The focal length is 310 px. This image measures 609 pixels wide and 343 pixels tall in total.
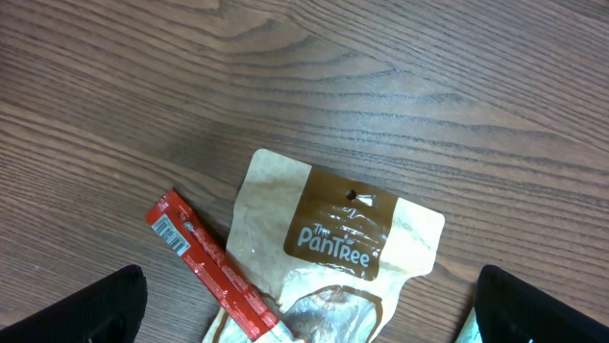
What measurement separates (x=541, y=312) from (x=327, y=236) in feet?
0.520

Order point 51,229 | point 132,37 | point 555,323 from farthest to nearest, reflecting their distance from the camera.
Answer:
point 51,229
point 132,37
point 555,323

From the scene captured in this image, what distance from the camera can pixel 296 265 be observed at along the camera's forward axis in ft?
0.715

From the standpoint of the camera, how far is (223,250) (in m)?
0.242

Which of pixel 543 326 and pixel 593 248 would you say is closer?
pixel 543 326

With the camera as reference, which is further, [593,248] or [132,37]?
[593,248]

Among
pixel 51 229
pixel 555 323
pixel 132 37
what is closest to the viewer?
pixel 555 323

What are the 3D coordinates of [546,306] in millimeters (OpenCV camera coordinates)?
(53, 30, 67)

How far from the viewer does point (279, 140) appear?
23.1 cm

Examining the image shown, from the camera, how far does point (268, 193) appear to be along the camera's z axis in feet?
0.740

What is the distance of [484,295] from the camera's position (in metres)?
0.082

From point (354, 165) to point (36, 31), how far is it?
0.799 feet

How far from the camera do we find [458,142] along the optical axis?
23.4 centimetres

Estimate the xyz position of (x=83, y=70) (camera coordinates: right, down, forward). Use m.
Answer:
(-0.158, -0.072, 0.221)

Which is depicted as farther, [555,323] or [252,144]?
[252,144]

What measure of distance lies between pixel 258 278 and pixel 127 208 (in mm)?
114

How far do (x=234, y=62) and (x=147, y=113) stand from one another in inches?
2.91

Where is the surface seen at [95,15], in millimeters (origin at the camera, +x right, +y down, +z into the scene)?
(-145, -108, 215)

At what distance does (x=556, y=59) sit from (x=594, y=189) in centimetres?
10.7

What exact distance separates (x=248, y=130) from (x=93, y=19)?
130 mm

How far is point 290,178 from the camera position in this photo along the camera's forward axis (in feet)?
0.755

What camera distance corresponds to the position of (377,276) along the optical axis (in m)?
0.221

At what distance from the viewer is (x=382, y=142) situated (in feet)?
0.764
